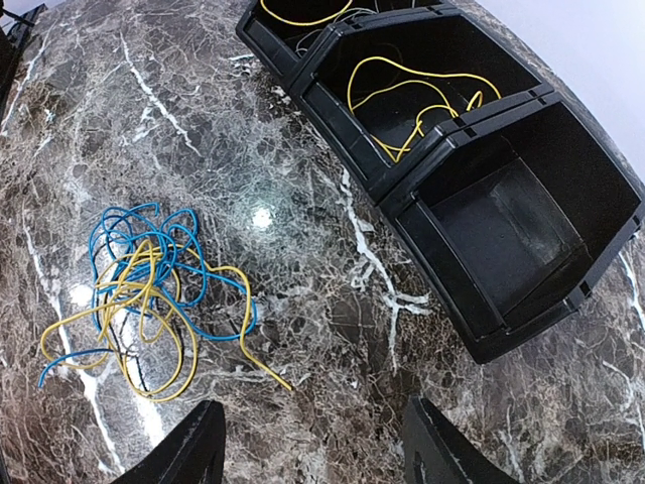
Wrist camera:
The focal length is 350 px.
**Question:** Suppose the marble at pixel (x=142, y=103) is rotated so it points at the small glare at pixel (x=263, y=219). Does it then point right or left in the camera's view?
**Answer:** right

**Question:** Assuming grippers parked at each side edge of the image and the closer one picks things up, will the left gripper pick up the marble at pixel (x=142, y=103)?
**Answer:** yes

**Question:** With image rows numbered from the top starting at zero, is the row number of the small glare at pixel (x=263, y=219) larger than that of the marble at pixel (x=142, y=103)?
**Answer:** yes

